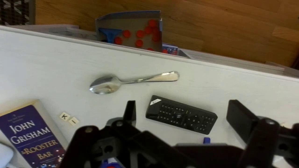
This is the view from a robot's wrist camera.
Measure the black remote at (182, 114) for me, longest side. Answer in centimeters. Say it as you would aloud. Sixteen centimetres.
how far between the black remote at (182, 114) and the spoon at (105, 85)
Answer in centimeters. Say it as you would aloud. Eighteen centimetres.
